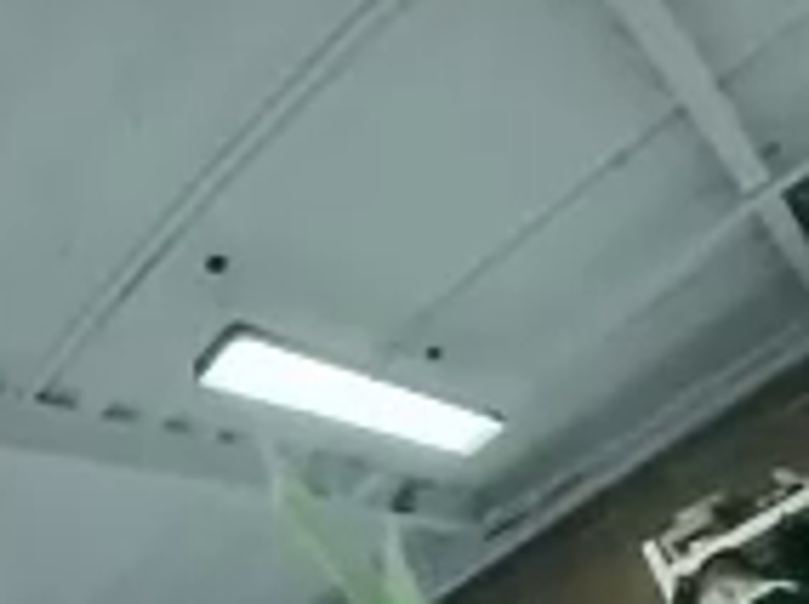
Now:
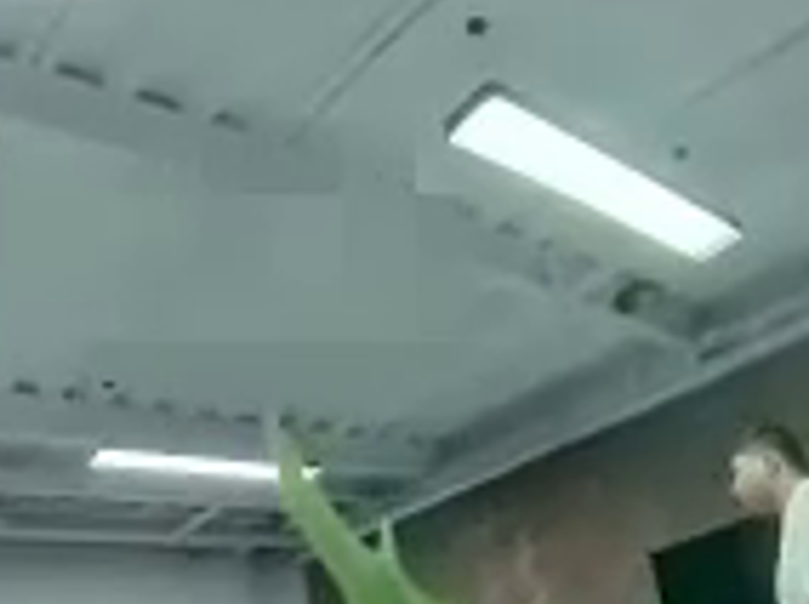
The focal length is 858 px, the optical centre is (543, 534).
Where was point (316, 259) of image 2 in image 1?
[86, 502]
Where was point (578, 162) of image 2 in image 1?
[333, 385]
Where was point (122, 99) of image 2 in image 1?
out of view
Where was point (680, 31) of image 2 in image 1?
[416, 242]
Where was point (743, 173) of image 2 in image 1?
[497, 364]
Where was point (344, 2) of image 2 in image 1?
[81, 256]
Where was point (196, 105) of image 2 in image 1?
out of view
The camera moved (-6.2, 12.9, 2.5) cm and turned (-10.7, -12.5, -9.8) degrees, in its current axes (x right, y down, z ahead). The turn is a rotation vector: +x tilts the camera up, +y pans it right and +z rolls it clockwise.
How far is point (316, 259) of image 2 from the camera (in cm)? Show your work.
In image 1: (86, 502)
Lens distortion: too large to triangulate
Estimated depth ≈ 318.3 cm
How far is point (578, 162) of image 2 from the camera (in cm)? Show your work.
In image 1: (333, 385)
Lens distortion: too large to triangulate
Estimated depth ≈ 232.8 cm
